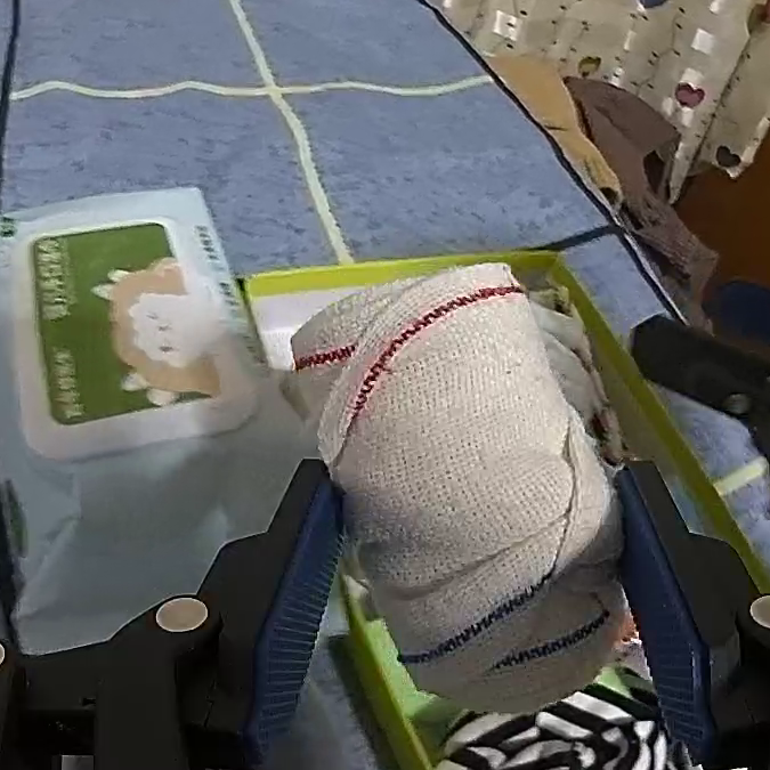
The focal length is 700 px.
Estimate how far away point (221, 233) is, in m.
0.311
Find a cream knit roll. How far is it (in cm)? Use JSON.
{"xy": [484, 525], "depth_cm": 9.9}
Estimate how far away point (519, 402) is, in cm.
10.7
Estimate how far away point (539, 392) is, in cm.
11.0
